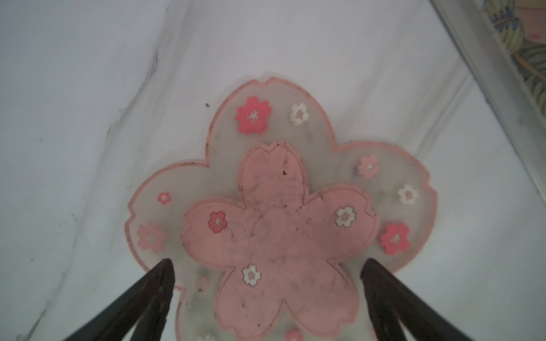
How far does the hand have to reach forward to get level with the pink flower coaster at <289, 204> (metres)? around 0.017 metres
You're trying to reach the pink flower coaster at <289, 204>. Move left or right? right
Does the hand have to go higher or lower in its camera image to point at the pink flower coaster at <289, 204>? up
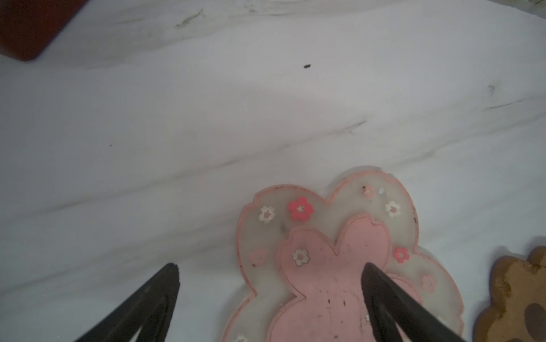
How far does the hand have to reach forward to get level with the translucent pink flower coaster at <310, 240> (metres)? around 0.025 metres
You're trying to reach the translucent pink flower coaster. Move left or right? right
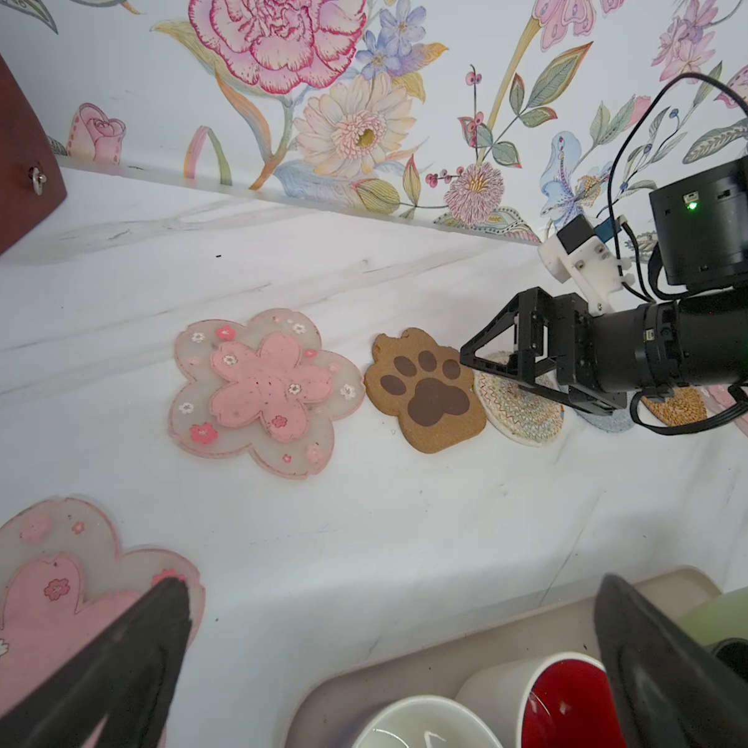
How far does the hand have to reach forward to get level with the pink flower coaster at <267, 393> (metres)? around 0.231 metres
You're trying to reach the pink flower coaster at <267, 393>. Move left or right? left
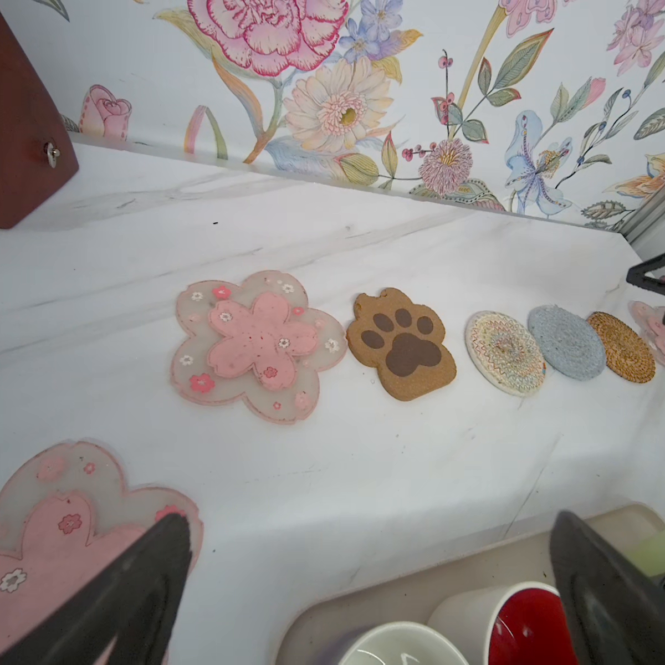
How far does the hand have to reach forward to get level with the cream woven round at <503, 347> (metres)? around 0.314 metres
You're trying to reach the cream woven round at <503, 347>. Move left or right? right
